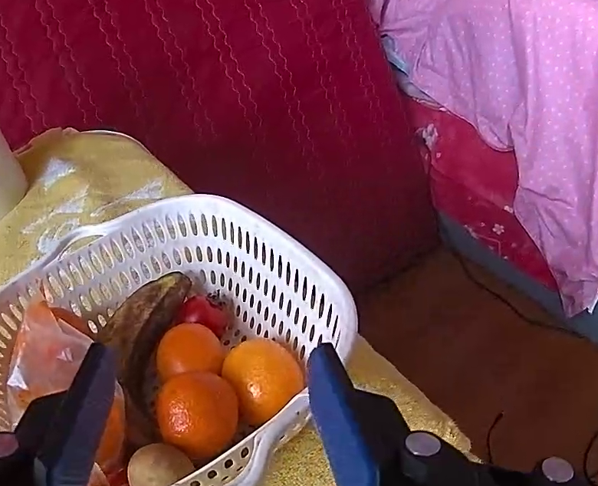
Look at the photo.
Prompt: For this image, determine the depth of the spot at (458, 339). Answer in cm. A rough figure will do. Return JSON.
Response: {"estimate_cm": 105}

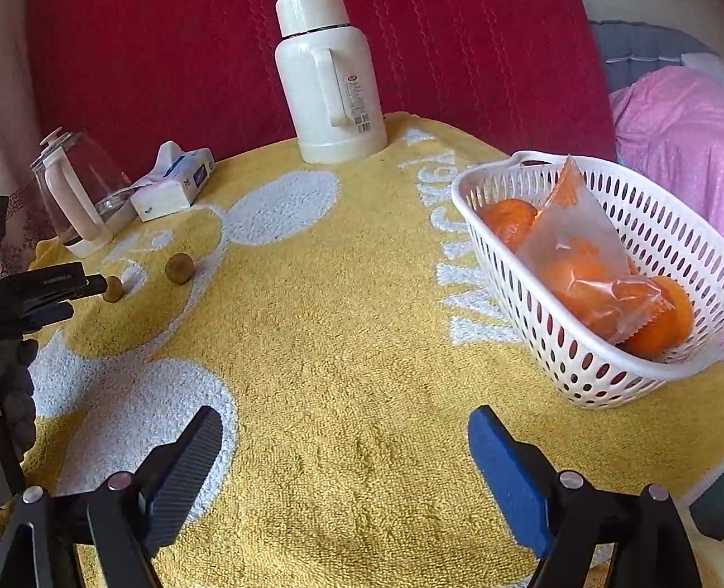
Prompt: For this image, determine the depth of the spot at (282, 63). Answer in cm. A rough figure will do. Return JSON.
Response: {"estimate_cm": 35}

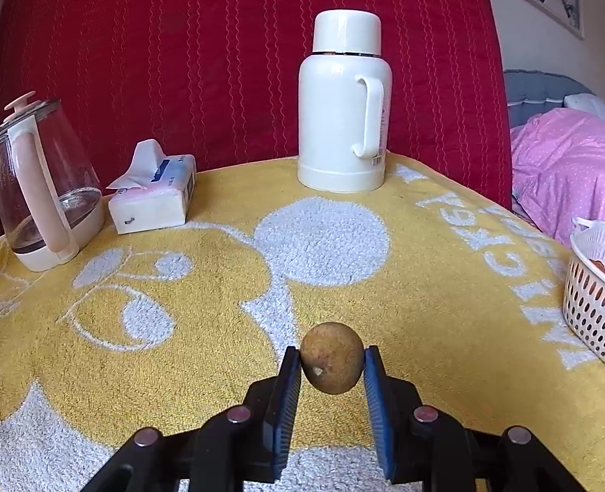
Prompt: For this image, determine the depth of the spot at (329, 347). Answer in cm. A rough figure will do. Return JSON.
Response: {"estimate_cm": 11}

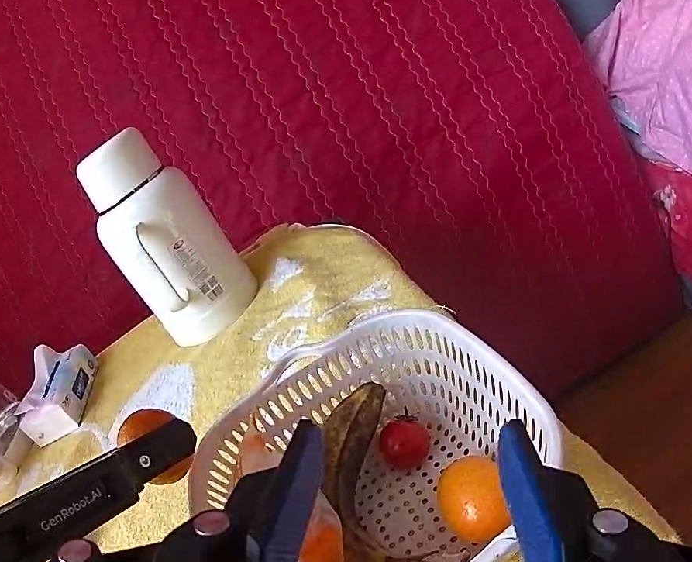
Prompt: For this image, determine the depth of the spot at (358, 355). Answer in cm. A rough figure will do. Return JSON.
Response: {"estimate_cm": 27}

